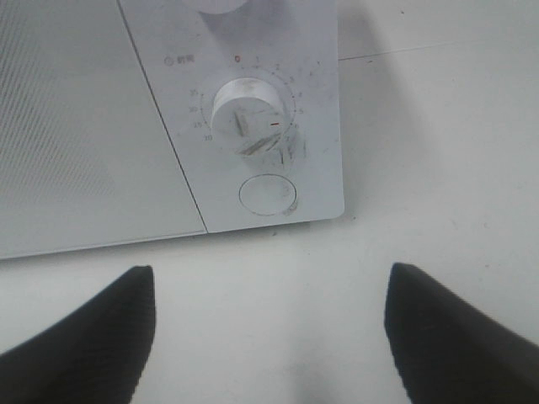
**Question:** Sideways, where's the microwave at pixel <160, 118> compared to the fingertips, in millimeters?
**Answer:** Left 55 millimeters.

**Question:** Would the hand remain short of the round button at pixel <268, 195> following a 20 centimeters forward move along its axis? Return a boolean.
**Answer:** False

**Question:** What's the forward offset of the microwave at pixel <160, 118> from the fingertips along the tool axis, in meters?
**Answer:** 0.121 meters.

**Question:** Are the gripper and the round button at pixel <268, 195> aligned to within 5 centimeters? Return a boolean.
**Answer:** True

